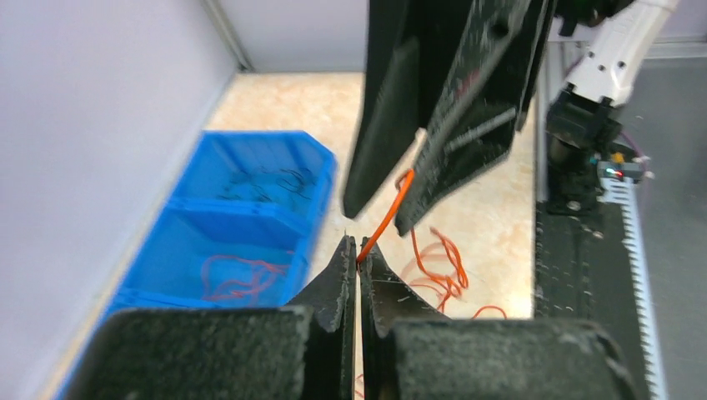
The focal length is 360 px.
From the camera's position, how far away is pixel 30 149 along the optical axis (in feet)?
1.802

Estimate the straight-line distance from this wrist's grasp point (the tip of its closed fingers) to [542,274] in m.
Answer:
0.437

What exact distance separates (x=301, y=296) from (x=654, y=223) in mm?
594

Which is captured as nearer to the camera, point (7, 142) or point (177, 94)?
point (7, 142)

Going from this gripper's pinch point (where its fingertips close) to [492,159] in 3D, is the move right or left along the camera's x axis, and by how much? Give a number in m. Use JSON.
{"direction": "right", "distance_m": 0.063}

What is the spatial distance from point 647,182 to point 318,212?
0.501m

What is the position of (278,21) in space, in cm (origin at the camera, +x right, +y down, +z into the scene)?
(-19.3, -42.5, 85.0)

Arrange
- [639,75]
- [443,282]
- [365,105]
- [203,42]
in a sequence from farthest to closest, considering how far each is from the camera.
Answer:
1. [203,42]
2. [639,75]
3. [443,282]
4. [365,105]

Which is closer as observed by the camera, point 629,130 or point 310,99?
point 629,130

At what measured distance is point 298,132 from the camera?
59.2cm

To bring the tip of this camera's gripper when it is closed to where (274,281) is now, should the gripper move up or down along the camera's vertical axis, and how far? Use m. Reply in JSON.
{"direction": "down", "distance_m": 0.111}

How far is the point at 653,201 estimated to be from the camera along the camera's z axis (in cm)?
51.8

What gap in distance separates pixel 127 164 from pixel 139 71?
18.6 centimetres

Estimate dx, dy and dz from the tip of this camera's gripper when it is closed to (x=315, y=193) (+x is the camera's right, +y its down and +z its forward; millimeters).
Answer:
(-71, -30, 438)

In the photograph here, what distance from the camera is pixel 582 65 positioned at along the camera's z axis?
0.441m

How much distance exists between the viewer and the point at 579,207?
528 mm

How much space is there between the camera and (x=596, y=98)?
44.0cm

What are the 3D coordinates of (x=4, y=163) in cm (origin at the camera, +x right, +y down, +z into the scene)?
(-51.9, -5.3, 52.1)

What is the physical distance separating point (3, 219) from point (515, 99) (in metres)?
0.703

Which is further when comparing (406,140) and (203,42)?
(203,42)

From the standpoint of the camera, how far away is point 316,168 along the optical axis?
25.80 inches

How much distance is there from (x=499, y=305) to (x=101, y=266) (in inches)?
27.61

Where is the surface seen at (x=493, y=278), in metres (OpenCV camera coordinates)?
(0.191, 0.112, 0.509)

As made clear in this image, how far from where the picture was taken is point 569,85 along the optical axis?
1.505 feet

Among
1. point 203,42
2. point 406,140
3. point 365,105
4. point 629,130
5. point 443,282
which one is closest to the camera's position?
point 365,105

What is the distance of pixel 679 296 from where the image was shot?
0.445m

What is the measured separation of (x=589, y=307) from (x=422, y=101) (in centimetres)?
42.6
